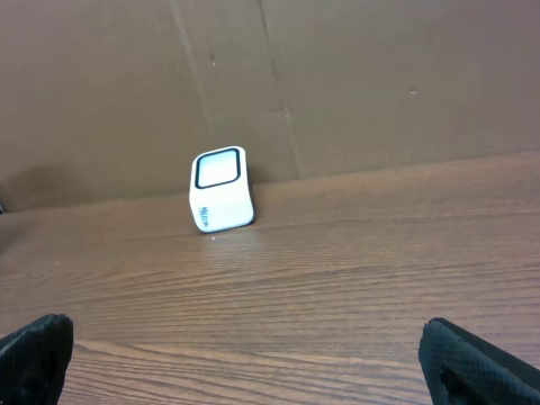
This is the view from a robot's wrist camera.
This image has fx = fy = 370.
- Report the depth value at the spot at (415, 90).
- 21.5 inches or so.
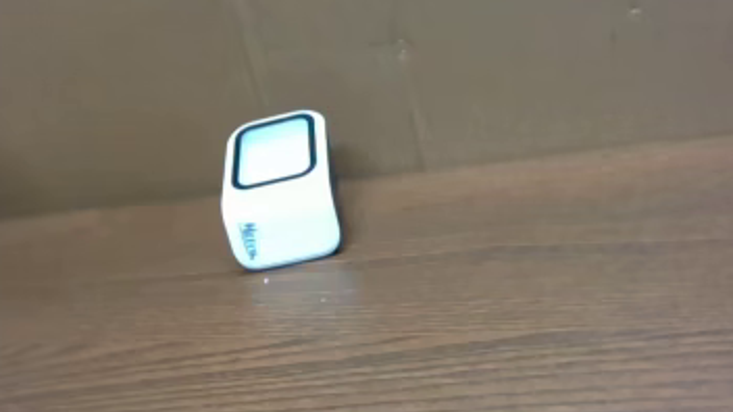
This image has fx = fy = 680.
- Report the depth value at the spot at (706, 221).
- 18.4 inches or so.
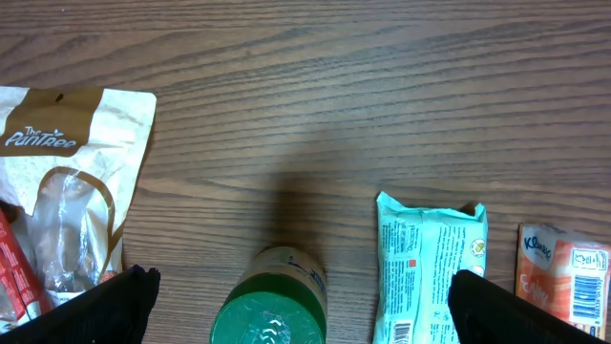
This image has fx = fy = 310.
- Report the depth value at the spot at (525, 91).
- 9.0 inches or so.
